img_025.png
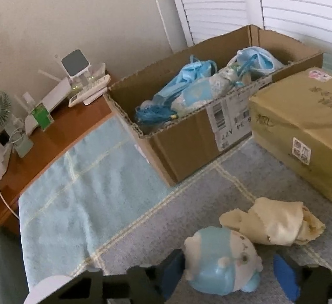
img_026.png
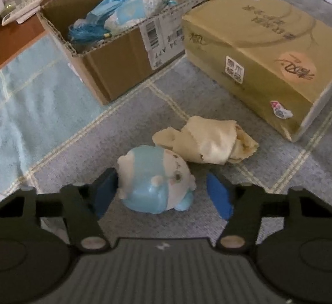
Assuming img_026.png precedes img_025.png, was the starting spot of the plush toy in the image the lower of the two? No.
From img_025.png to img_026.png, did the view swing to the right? Yes.
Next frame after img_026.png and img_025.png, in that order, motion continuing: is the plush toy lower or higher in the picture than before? Lower.
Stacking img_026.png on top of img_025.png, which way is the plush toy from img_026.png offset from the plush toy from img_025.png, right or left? Left.
